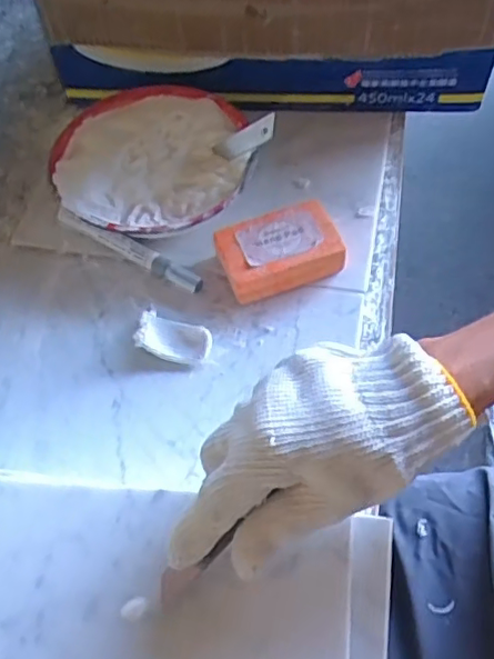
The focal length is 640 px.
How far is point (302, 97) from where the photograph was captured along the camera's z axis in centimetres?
60.8

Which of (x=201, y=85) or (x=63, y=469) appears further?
(x=201, y=85)

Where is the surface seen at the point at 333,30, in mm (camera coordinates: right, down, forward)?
(73, -252, 534)

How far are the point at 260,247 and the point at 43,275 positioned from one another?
7.21 inches

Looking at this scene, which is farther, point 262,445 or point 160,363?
point 160,363

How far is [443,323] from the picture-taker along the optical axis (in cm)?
155.7

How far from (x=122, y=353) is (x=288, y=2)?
1.022 feet

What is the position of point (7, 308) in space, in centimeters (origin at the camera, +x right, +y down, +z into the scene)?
(-19.0, -1.7, 52.7)

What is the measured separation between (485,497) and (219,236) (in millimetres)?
290

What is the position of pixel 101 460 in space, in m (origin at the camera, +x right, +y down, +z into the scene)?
(-0.100, 0.090, 0.453)

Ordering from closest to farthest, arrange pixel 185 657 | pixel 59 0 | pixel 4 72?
1. pixel 185 657
2. pixel 59 0
3. pixel 4 72

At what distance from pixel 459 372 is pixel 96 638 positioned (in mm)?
224

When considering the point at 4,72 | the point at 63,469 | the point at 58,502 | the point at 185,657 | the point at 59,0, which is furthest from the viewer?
the point at 4,72

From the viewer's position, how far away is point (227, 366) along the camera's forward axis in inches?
18.79

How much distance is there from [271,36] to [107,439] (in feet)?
1.19

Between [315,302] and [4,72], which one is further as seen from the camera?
[4,72]

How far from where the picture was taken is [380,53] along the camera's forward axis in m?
0.56

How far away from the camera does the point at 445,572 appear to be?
1.539ft

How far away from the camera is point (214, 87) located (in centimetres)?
61.3

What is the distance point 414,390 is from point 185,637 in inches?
6.65

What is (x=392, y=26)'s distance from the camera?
53.7 centimetres

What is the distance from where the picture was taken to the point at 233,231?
0.51 m

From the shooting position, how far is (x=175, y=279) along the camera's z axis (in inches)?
20.50
